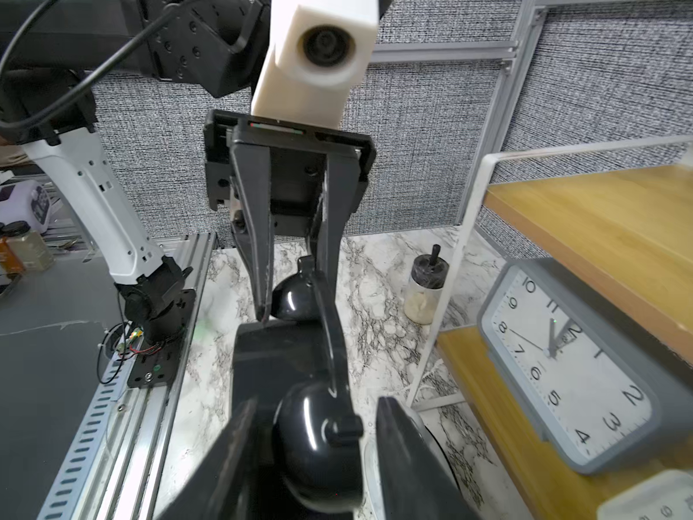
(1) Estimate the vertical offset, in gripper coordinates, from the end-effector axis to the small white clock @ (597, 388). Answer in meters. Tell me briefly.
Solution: Shift 0.095 m down.
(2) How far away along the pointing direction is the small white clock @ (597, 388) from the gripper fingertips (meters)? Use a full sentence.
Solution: The approach-axis offset between the TCP and the small white clock @ (597, 388) is 0.091 m.
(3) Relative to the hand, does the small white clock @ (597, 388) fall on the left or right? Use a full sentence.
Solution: Relative to the end effector, the small white clock @ (597, 388) falls on the right.
